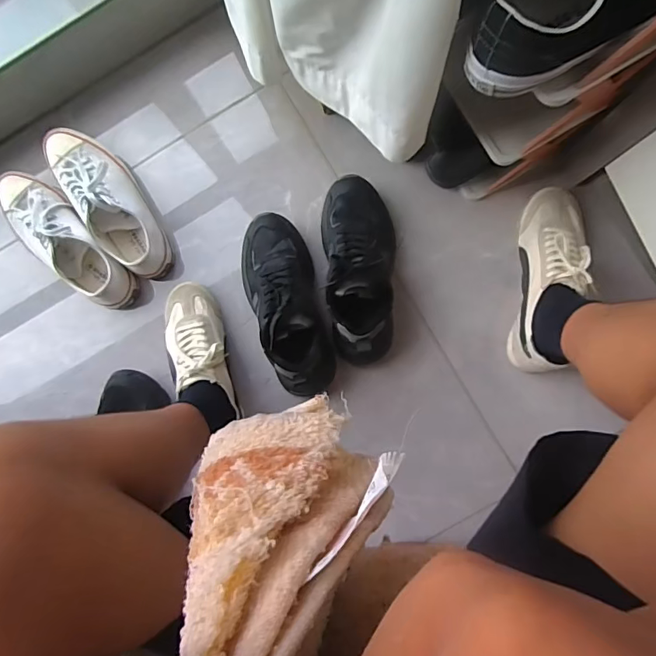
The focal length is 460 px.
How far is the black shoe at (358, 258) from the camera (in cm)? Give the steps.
Opposite edges: (357, 175), (357, 365)
Physical span across the line of sight: about 30.4 cm
Span in pixels = 365 - 175 = 190 px
Distance = focal length * physical span / span in pixels = 460 * 30.4 / 190 = 73.6 cm
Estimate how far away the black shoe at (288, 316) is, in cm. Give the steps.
Opposite edges: (264, 213), (309, 397)
Physical span across the line of sight: about 30.4 cm
Span in pixels = sqrt((309 - 264)^2 + (397 - 213)^2) = 189 px
Distance = focal length * physical span / span in pixels = 460 * 30.4 / 189 = 74.0 cm
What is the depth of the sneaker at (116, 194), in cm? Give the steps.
Opposite edges: (61, 127), (161, 278)
Physical span across the line of sight: about 31.2 cm
Span in pixels = sqrt((161 - 61)^2 + (278 - 127)^2) = 181 px
Distance = focal length * physical span / span in pixels = 460 * 31.2 / 181 = 79.3 cm
